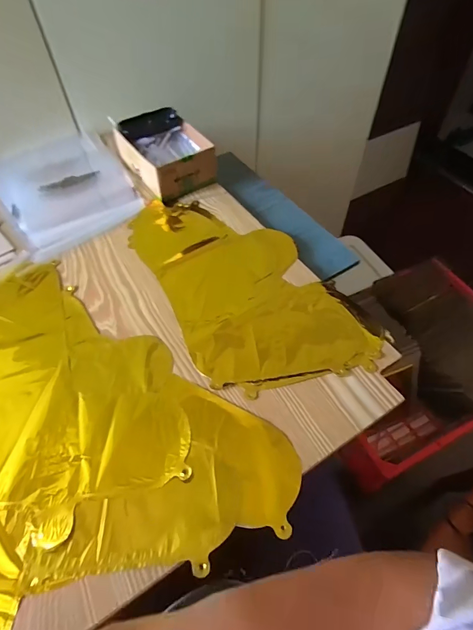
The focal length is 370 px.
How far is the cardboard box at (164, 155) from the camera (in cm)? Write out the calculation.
Endpoints: (133, 116), (200, 189)
Physical span ≈ 18.8 cm
Apparent span = √((200 − 133)² + (189 − 116)²) = 99 px
Depth = focal length × physical span / apparent span = 370 × 18.8 / 99 = 70.3 cm
